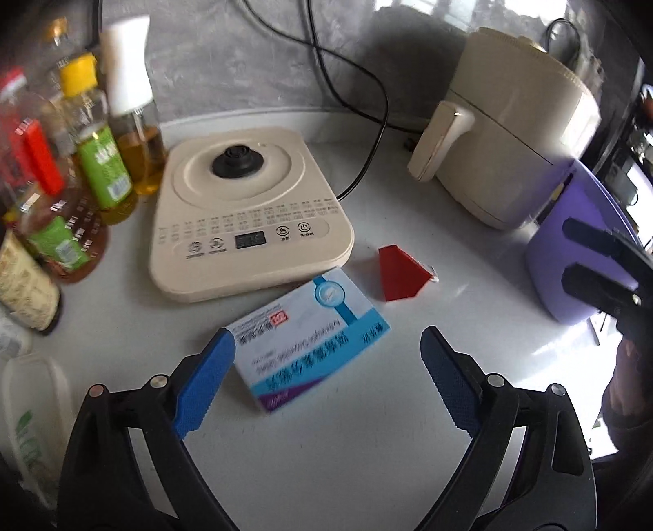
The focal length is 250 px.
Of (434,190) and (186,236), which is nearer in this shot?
(186,236)

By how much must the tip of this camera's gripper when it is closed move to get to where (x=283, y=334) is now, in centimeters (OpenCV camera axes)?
(-2.6, 1.1, 2.4)

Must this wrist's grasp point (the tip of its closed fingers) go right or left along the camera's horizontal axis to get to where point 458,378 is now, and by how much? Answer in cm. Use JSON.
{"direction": "right", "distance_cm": 4.8}

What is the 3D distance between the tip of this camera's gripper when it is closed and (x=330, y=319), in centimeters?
3.7

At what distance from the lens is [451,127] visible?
22.2 centimetres

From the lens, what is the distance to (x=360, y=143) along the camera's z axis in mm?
362

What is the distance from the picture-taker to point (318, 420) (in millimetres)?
145

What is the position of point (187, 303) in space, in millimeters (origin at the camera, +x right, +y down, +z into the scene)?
(-109, 33, 176)

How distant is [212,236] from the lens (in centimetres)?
18.4

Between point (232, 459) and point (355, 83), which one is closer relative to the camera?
point (232, 459)

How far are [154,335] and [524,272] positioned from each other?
1.384ft

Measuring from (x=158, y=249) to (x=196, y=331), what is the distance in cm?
7.2

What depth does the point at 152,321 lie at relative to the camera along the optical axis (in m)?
0.161

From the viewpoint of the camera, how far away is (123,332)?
0.487 feet

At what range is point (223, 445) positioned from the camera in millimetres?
122

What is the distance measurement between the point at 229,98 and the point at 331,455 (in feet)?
1.250

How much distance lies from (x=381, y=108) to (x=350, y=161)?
117 millimetres

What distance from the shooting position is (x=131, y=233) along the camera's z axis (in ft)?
0.663

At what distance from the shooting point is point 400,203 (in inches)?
11.37

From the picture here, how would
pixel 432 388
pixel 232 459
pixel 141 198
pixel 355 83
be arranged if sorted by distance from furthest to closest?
pixel 355 83, pixel 141 198, pixel 432 388, pixel 232 459

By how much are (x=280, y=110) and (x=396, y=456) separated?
1.291ft

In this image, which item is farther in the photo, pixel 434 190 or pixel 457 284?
pixel 434 190

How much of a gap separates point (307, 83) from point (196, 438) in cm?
39.2

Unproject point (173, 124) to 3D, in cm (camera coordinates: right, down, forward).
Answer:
(-19.8, -17.8, 24.6)

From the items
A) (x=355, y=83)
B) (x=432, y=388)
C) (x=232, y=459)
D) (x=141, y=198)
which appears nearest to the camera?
(x=232, y=459)

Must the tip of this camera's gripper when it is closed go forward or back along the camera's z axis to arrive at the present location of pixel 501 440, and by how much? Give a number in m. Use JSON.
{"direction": "back", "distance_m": 0.089}

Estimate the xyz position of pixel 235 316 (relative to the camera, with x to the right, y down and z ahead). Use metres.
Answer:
(-0.068, 0.041, 0.179)
